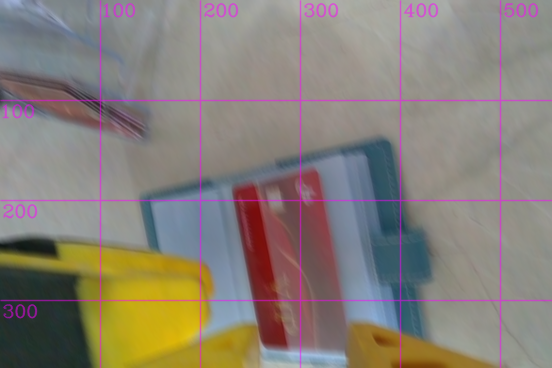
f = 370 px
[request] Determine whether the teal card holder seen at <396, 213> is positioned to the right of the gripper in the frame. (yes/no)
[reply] yes
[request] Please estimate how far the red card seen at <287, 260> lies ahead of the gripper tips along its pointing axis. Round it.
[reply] 0.08 m more.
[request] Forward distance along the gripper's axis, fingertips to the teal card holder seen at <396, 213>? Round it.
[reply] Estimated 0.08 m.
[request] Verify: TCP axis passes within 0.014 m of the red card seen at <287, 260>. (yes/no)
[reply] no
